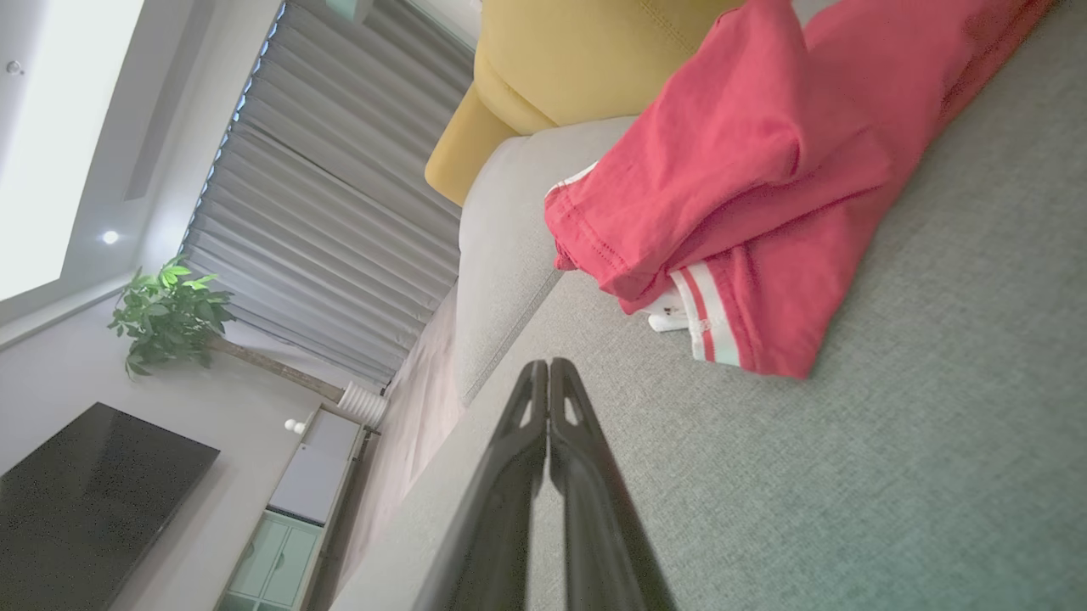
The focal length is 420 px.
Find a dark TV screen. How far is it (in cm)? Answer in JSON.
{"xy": [92, 501], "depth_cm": 191.4}
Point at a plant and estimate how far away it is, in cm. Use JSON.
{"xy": [170, 309], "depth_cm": 283.8}
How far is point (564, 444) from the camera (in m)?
0.077
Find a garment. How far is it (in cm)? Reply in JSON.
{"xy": [764, 170], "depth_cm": 15.3}
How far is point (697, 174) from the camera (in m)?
0.178
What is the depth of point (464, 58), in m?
3.139
